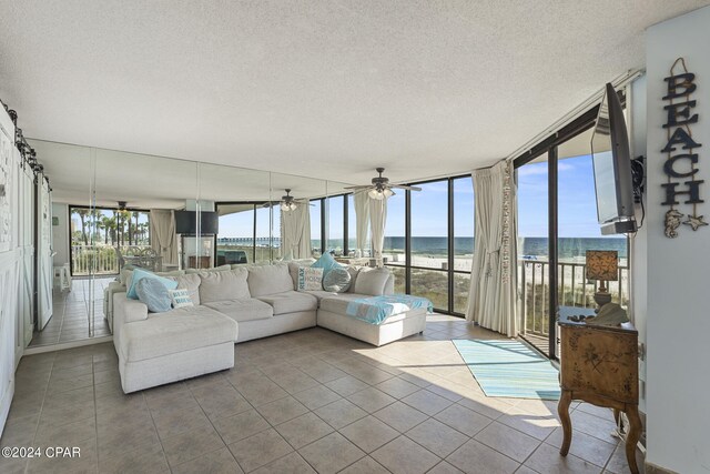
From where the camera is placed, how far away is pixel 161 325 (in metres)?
3.06

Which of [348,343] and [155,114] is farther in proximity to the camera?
[348,343]

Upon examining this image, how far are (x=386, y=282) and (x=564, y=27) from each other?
365cm

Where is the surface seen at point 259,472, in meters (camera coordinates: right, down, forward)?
(-0.54, 1.33, 1.86)

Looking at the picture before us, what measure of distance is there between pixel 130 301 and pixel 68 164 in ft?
7.15

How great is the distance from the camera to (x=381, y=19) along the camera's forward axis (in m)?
1.69

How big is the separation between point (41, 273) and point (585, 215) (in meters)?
6.56

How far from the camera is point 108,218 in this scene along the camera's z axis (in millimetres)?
4445

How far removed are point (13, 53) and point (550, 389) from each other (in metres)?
4.62

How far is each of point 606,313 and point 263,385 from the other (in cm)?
272

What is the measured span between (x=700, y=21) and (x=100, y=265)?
596cm

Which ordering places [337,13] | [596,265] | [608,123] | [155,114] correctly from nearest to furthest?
[337,13] → [608,123] → [596,265] → [155,114]

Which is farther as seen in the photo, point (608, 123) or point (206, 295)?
point (206, 295)

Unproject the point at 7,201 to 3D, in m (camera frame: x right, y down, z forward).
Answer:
(-2.56, -0.26, 2.41)

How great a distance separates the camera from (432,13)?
1.65 metres

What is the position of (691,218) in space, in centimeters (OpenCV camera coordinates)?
(174, -10, 170)

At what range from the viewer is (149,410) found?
8.29 feet

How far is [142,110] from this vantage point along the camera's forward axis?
2.88m

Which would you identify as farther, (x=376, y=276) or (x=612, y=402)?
(x=376, y=276)

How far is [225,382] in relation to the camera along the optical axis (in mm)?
3027

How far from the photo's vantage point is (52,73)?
7.34 ft

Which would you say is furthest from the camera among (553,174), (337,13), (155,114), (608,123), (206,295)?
(206,295)

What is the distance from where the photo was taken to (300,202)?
6.34 metres
